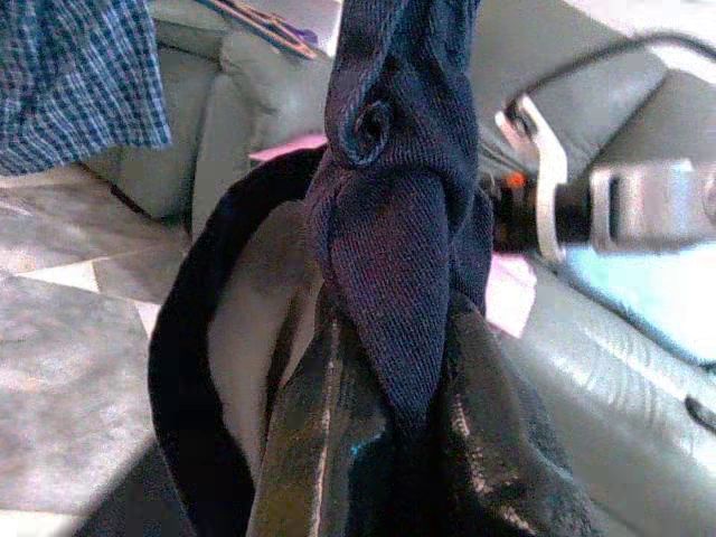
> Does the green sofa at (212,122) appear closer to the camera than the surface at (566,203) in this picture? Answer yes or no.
no
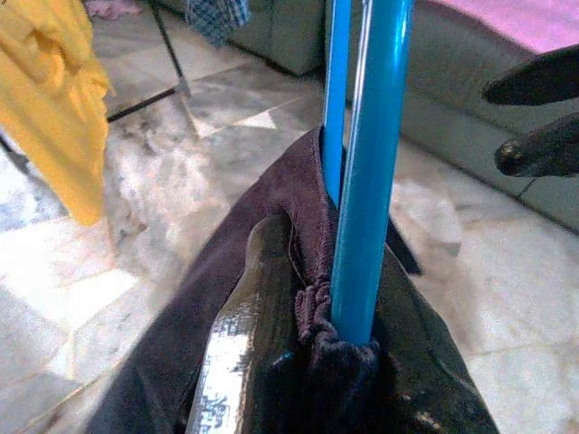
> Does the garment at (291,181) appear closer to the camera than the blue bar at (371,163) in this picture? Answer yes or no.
no
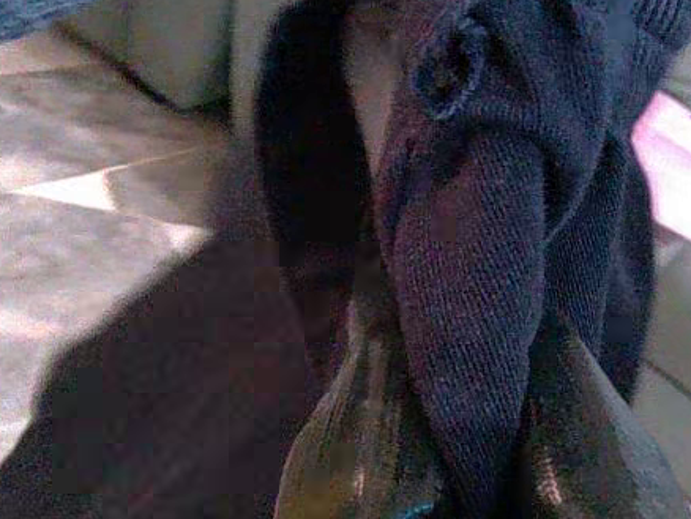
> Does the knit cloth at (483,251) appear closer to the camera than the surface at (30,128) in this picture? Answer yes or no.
yes
